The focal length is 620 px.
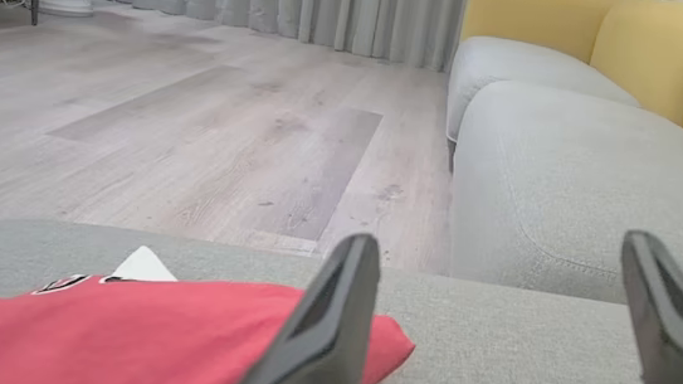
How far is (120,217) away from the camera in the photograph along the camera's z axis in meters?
1.321

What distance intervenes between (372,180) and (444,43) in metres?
2.138

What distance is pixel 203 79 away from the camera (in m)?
2.472

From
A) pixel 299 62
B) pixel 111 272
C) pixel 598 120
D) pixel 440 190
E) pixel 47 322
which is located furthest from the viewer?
pixel 299 62

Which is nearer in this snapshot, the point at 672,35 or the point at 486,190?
the point at 486,190

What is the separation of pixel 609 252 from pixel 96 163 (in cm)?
126.3

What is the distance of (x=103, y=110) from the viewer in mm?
1954

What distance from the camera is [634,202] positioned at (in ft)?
2.349

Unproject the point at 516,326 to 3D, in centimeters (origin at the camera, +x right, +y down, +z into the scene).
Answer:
(11.2, 8.8, 38.7)

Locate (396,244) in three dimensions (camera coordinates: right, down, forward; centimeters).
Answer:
(12.3, 11.7, 136.5)

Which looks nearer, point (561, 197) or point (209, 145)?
point (561, 197)

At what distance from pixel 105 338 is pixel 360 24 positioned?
3.575 meters

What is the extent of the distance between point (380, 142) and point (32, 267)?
1.706 metres

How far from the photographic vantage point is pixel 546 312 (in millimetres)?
412

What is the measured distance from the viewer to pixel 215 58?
2.861 meters

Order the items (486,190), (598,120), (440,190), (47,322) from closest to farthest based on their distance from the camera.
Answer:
(47,322), (486,190), (598,120), (440,190)

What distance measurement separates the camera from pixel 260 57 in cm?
303.6

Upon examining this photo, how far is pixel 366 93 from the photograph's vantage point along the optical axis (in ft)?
8.903

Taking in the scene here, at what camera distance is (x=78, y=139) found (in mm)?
1690

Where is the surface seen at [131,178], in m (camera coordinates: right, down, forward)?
(-0.449, -0.029, 1.509)

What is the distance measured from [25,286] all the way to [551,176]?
617 mm

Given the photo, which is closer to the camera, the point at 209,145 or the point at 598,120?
the point at 598,120

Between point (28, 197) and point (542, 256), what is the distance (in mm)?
1084
